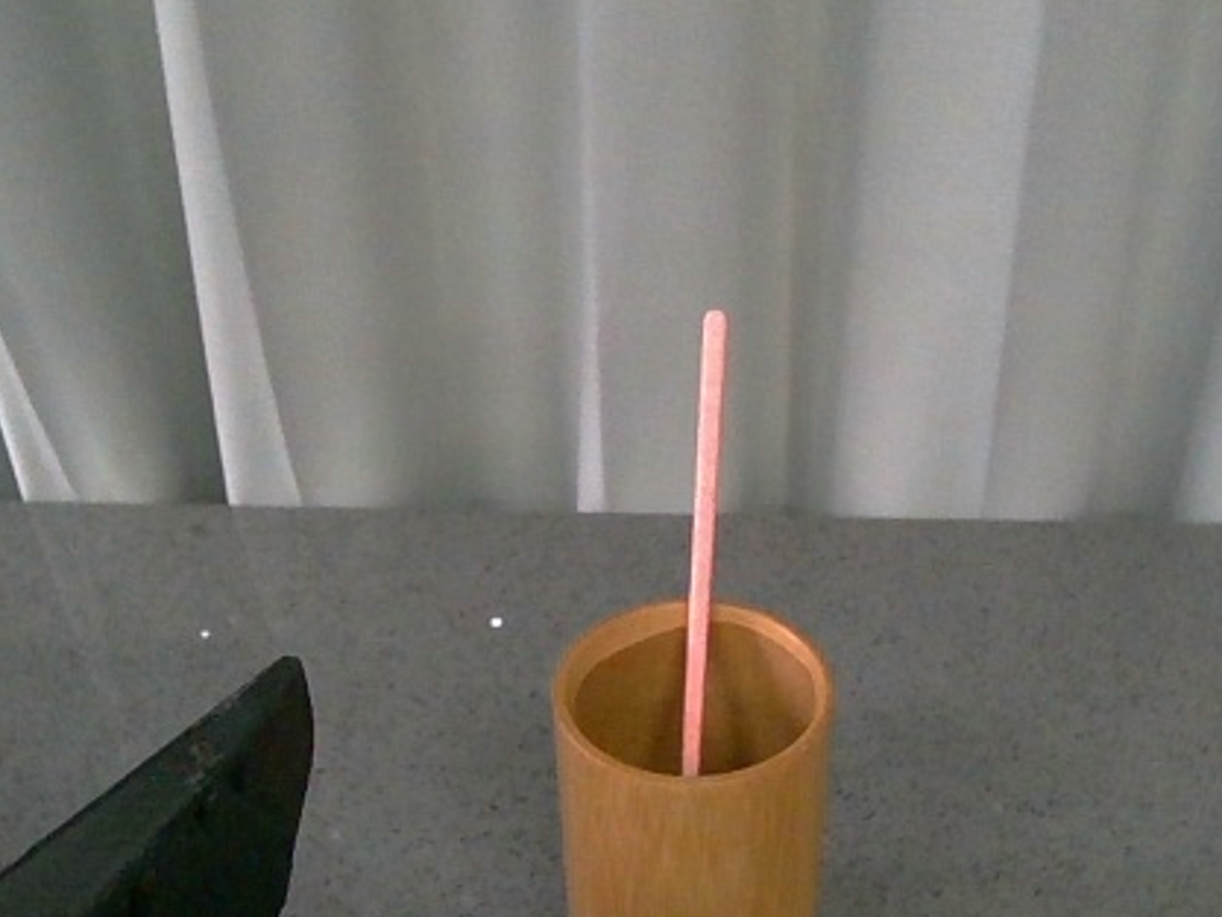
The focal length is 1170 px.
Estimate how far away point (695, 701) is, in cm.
36.1
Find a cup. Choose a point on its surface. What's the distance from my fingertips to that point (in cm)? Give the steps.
Where the fingertips would meet: pixel (765, 692), depth: about 10.0 cm
Cup: pixel (693, 871), depth: about 31.8 cm
Ahead = object depth - fingertip depth = 31.8 - 10.0 = 21.8 cm
Right of the fingertips: about -0.3 cm
Down from the fingertips: about 9.8 cm
Straight-line distance = sqrt(ahead^2 + right^2 + down^2) = sqrt(21.8^2 + (-0.3)^2 + 9.8^2) = 23.9 cm
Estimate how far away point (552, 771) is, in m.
0.484
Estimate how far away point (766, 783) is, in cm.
31.2
